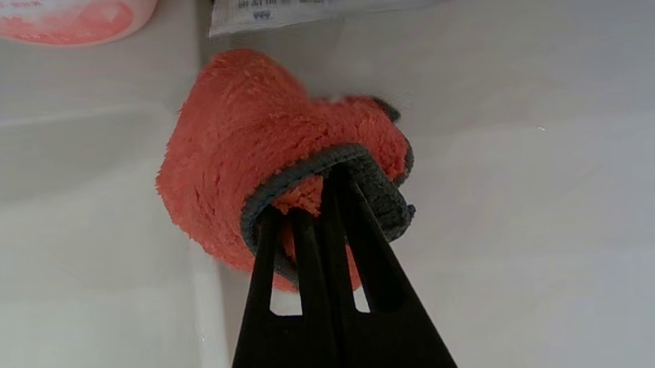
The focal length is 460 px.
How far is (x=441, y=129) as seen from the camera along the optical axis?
0.911ft

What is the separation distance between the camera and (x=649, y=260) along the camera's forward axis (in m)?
0.274

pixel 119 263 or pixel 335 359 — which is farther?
pixel 119 263

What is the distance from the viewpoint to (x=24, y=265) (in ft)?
1.100

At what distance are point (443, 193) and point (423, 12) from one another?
107mm

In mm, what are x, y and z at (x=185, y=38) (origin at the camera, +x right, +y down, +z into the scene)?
(-71, -72, 223)

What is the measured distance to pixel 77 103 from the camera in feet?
0.708

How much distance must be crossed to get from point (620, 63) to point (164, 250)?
0.940 feet

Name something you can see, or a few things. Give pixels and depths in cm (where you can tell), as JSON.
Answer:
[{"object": "folds", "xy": [311, 191], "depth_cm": 12.1}, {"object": "towel", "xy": [255, 144]}]

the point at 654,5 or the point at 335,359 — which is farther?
the point at 654,5

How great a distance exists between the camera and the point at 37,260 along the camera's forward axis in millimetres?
332

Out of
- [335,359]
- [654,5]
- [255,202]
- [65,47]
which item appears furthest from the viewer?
[654,5]

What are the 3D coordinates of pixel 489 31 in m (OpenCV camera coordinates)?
(0.092, -0.088, 0.278)

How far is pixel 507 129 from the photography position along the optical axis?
0.907 feet

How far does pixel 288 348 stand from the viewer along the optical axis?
3.02 inches

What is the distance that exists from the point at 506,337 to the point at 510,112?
130mm

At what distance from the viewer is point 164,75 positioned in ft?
0.717

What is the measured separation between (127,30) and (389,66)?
0.148 meters
